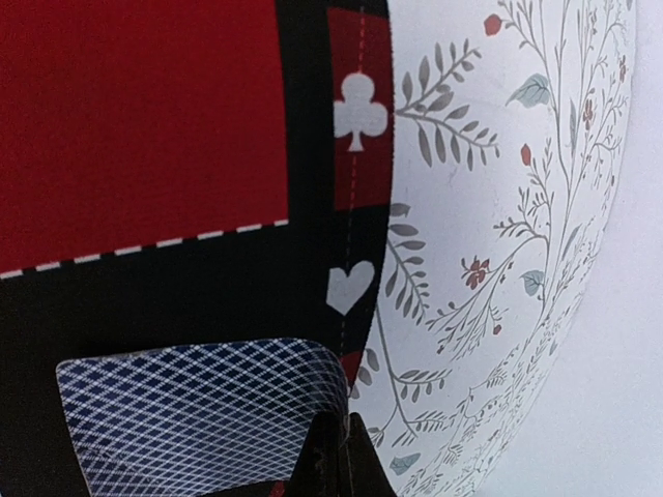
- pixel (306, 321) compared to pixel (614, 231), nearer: pixel (306, 321)
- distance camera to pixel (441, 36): 7.4 centimeters
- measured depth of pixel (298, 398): 8.4 centimeters
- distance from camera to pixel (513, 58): 9.1 centimeters
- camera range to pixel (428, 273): 10.5 centimeters
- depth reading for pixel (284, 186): 6.7 centimeters
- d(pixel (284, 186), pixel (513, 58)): 8.5 centimeters
